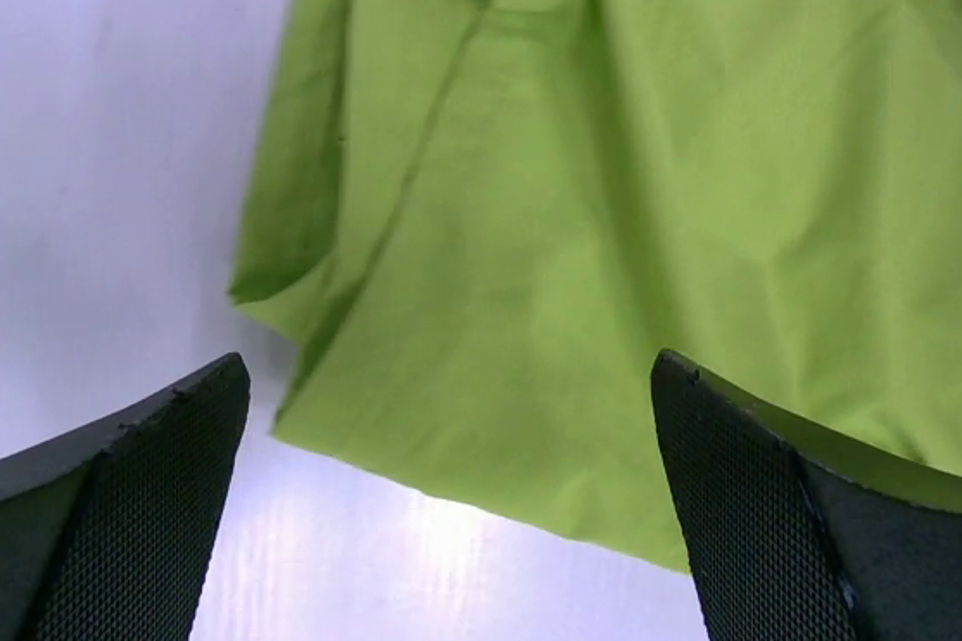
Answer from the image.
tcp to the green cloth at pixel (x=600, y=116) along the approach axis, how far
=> 10.4 cm
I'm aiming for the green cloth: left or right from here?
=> right
